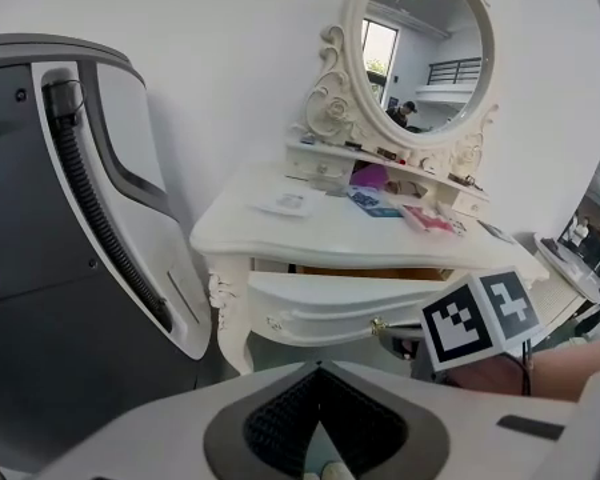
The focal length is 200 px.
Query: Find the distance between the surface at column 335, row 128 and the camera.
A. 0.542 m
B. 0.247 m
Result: A
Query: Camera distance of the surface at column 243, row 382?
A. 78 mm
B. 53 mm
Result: A
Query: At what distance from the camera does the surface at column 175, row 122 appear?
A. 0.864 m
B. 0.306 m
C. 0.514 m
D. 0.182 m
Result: C
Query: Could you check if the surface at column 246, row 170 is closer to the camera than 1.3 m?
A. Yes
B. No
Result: A
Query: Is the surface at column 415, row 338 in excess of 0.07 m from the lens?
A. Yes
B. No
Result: A
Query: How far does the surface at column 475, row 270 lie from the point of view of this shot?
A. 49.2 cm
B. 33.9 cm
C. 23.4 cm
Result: B
